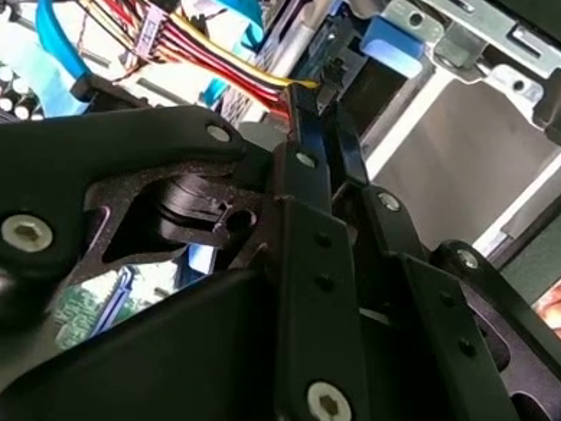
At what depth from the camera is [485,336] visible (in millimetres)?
112

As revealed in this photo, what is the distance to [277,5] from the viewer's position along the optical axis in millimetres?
232

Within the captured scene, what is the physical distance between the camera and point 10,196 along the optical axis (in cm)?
7.1

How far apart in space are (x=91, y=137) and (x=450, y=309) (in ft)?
0.210

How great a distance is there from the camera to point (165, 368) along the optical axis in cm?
7.0

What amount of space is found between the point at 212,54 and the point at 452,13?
0.209ft

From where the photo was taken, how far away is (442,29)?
5.91 inches

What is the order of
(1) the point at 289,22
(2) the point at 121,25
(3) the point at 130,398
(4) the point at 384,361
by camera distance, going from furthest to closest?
(2) the point at 121,25 > (1) the point at 289,22 > (4) the point at 384,361 > (3) the point at 130,398

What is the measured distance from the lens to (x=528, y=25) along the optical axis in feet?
0.458

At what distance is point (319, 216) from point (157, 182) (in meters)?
0.030

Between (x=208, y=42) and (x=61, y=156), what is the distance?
0.082 meters

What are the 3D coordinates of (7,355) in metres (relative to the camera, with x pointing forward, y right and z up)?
(0.067, -0.032, -0.017)

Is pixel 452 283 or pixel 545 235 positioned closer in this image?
pixel 452 283

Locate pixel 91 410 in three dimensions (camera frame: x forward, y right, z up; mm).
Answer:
(61, -20, -21)

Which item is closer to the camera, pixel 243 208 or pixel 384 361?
pixel 384 361

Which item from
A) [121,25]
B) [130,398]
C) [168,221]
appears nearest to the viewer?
[130,398]

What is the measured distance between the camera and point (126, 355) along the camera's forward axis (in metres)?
0.069

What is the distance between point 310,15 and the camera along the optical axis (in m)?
0.170

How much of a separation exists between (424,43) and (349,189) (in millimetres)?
53

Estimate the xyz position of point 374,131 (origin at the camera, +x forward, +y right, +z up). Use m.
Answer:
(0.174, 0.029, 0.024)

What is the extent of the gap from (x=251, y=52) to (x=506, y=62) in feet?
0.334

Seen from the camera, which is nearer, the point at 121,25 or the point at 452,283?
the point at 452,283

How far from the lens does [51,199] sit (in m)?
0.074
